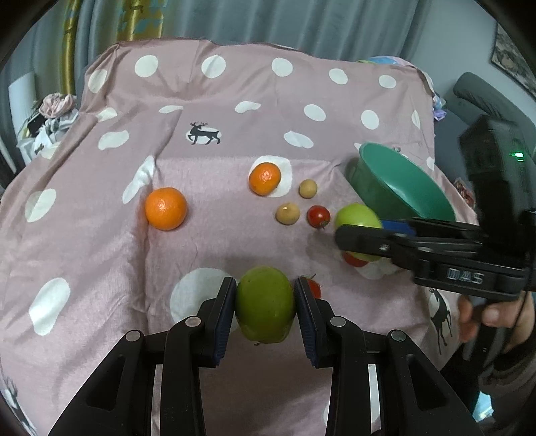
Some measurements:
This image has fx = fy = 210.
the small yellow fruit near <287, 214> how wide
2.9 cm.
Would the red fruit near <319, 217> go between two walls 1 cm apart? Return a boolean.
False
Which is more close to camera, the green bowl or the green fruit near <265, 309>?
The green fruit.
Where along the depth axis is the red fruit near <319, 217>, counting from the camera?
24.5 cm.
